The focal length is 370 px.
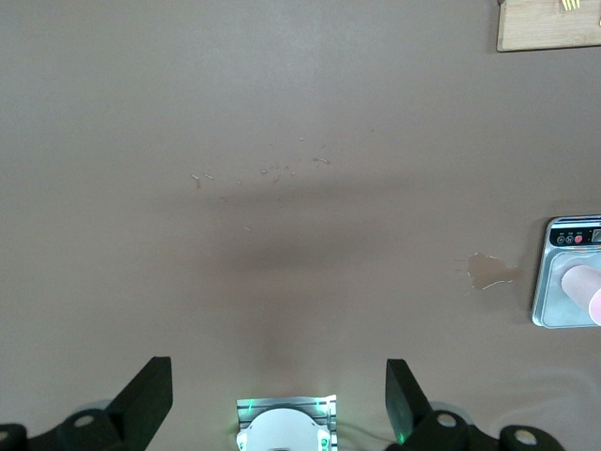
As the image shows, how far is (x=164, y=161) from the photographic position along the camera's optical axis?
56.0 centimetres

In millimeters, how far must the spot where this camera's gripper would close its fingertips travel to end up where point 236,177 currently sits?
440

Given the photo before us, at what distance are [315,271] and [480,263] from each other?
28.6 cm

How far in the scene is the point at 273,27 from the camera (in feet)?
1.644

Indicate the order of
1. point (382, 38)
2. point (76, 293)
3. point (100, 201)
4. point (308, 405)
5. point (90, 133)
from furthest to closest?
point (308, 405) → point (76, 293) → point (100, 201) → point (90, 133) → point (382, 38)

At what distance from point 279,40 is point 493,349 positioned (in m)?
0.656

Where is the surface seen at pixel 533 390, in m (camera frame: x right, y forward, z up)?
(0.459, 0.719, -0.320)

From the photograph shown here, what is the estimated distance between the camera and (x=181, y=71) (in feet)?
1.700

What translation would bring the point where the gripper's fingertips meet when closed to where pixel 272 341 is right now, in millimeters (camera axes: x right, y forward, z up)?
(-46, 507, -144)

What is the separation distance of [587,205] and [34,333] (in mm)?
986

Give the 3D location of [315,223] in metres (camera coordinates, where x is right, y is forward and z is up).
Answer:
(0.021, 0.597, 0.011)

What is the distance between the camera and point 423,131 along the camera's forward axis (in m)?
0.551

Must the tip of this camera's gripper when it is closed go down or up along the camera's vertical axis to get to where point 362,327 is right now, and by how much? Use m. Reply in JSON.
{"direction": "down", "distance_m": 0.116}

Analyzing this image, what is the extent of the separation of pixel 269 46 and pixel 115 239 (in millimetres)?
391

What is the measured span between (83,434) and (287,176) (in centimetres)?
49.4

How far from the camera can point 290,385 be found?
706 millimetres

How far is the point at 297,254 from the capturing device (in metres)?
0.614

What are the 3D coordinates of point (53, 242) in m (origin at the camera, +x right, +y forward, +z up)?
(-0.416, 0.601, -0.022)

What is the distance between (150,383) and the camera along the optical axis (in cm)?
13.0

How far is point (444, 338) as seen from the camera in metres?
0.675

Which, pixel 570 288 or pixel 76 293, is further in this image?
pixel 76 293

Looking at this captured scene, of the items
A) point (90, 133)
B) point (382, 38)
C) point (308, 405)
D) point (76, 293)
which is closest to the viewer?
point (382, 38)

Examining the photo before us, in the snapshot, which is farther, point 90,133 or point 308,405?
point 308,405

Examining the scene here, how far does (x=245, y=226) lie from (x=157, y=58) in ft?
0.907

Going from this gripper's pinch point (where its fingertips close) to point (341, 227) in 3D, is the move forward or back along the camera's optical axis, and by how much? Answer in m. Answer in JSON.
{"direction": "forward", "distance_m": 0.436}

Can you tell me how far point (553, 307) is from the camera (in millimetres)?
620
